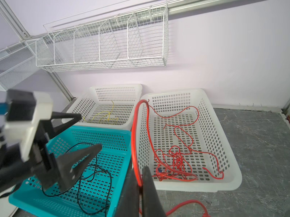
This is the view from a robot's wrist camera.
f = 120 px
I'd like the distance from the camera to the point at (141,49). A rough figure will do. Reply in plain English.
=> Roughly 509 mm.
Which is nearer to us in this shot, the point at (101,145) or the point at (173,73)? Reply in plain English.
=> The point at (101,145), it seems.
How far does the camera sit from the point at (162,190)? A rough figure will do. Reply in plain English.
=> Roughly 390 mm.
